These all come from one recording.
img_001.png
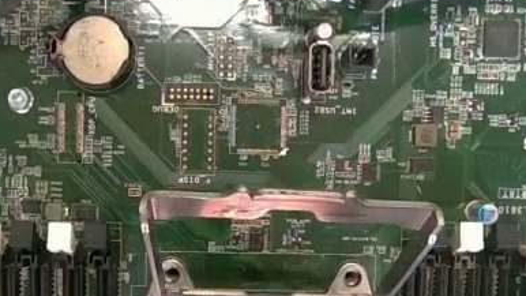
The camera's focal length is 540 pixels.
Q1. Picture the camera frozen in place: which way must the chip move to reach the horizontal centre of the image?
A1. Left.

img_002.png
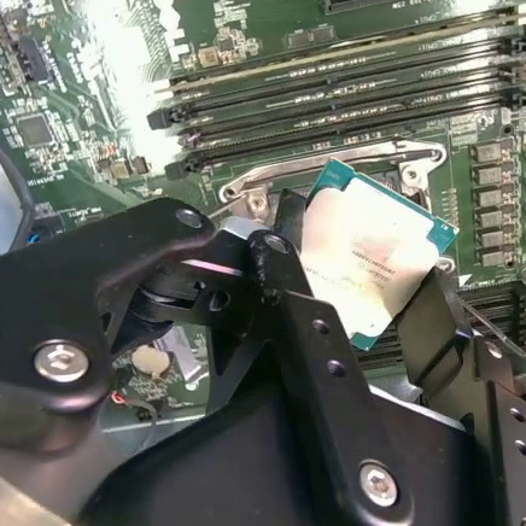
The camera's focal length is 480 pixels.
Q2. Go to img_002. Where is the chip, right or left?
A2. Left.

